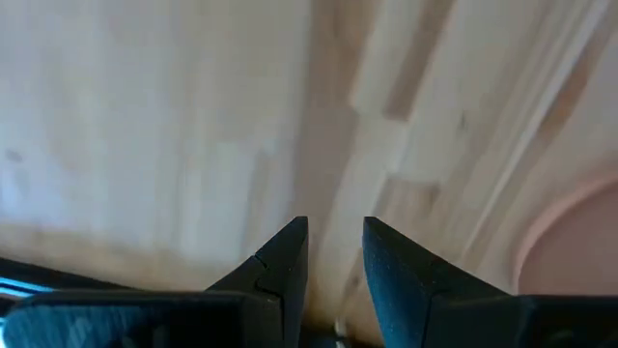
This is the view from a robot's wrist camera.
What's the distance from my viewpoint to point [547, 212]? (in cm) 24.4 centimetres.
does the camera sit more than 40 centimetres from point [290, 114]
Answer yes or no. No.
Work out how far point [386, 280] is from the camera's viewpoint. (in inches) 3.2 inches.
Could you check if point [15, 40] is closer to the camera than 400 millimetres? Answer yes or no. Yes.
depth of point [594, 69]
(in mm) 201 millimetres.
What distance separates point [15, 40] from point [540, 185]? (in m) 0.390 metres.
